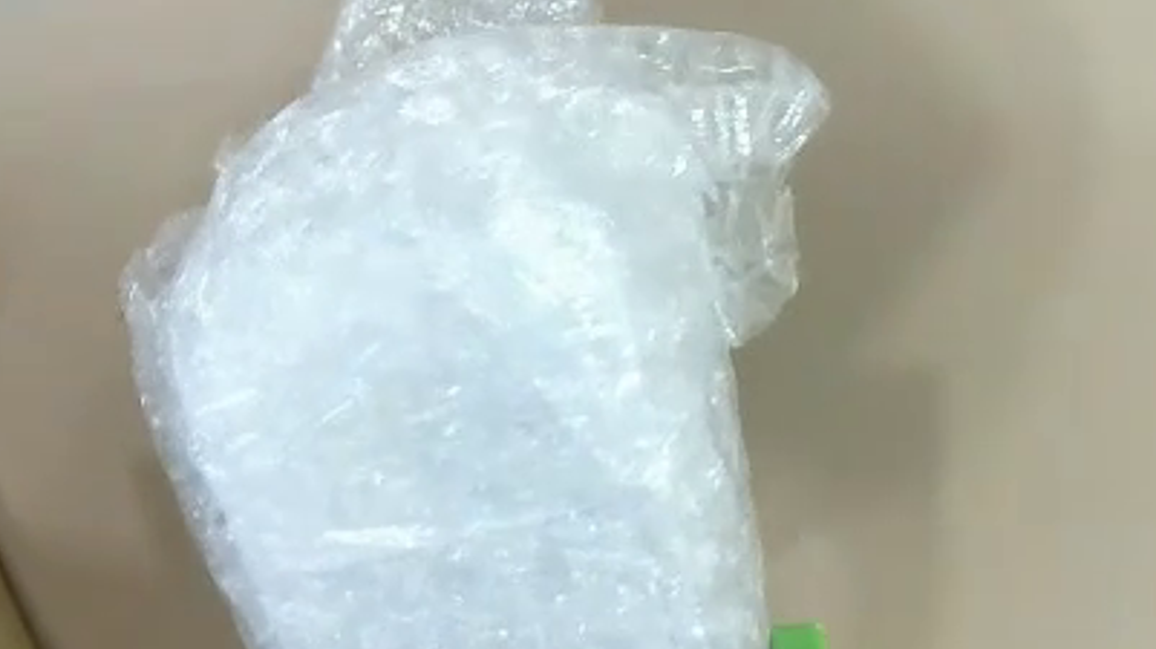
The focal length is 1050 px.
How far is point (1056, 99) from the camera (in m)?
0.161
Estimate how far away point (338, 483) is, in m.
0.097
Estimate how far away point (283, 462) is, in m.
0.097
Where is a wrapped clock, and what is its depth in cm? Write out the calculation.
Position in the image: (500, 563)
Opposite edges: (174, 483), (750, 510)
Span in the image = sqrt((750 - 174)^2 + (510 - 483)^2) = 577 px
True span: about 5.8 cm
Distance from the camera = focal length * true span / span in the image = 1050 * 5.8 / 577 = 10.6 cm
